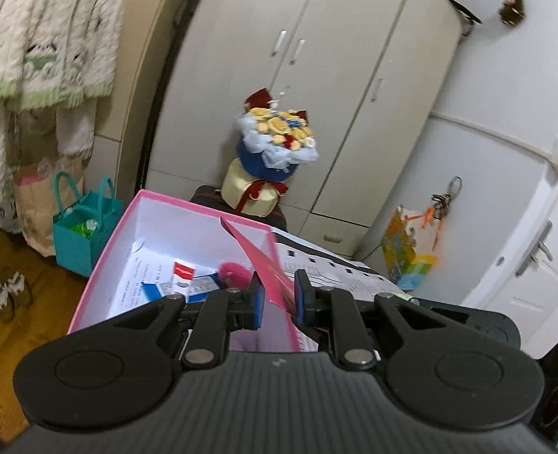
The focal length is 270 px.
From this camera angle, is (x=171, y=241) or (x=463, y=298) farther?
(x=463, y=298)

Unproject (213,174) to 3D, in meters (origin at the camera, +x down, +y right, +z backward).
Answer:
(-0.200, -0.252, -1.014)

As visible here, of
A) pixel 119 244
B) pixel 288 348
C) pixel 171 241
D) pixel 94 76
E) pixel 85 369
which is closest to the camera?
pixel 85 369

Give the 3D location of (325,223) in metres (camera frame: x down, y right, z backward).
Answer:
(-0.014, 0.213, -1.241)

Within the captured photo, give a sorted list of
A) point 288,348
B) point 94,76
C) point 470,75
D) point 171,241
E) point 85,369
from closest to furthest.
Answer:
point 85,369 → point 288,348 → point 171,241 → point 94,76 → point 470,75

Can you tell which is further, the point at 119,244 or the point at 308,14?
the point at 308,14

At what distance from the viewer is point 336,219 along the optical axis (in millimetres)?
1237

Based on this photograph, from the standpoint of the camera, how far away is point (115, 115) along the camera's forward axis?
898mm

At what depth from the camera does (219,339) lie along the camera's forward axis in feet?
0.221

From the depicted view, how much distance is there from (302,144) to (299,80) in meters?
0.303

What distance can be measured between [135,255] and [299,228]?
90.9cm

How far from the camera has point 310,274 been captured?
1.751 ft

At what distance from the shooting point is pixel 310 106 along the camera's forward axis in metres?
0.930

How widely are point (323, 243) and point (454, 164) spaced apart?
2.326ft

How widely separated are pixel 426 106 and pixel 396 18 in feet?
1.360

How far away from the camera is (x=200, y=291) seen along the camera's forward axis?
363mm

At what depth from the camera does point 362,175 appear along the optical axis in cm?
113.2

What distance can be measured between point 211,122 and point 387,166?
76.9 centimetres

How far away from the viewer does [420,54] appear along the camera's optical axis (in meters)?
0.852

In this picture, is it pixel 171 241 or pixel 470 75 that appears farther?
pixel 470 75

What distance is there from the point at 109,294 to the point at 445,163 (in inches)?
45.14

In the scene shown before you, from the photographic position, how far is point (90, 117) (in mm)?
836

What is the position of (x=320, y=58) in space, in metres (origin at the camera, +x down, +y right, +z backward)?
(-0.604, 0.150, -0.832)
